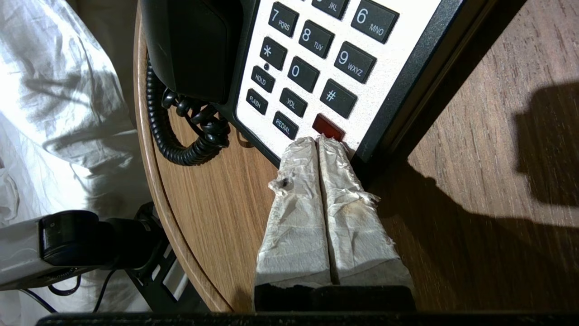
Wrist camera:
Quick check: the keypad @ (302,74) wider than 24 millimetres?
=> no
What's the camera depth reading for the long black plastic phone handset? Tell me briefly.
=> It's roughly 134 millimetres from the lens.
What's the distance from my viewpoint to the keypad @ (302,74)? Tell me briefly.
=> 124 millimetres, roughly.
